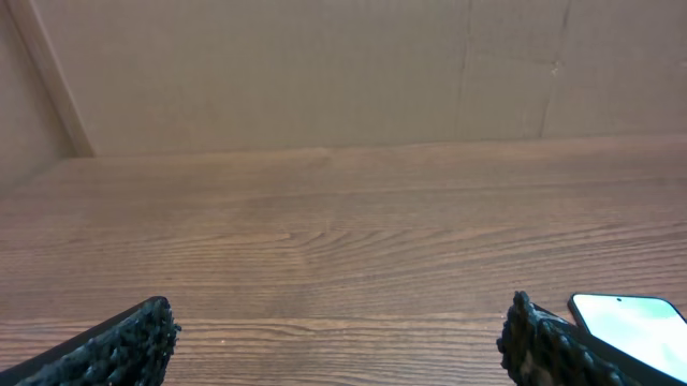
The gripper's remaining advance to be level with the phone seen at 638,323 is 12.5 cm.
Lining my fingers up with the phone seen at 638,323 takes a sideways move of 22.7 cm to the right.
